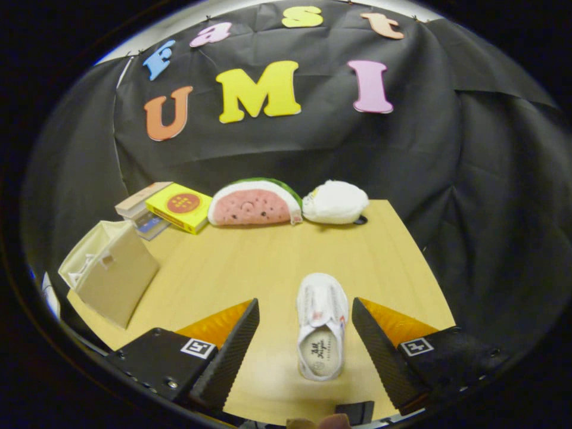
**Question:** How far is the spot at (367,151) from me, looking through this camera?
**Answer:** 69.7 cm

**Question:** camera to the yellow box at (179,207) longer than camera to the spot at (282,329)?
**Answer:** yes

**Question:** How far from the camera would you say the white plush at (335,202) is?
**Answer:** 49.6 cm

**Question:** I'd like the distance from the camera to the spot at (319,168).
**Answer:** 76.9 cm

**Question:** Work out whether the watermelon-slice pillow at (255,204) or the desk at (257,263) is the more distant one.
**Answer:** the watermelon-slice pillow

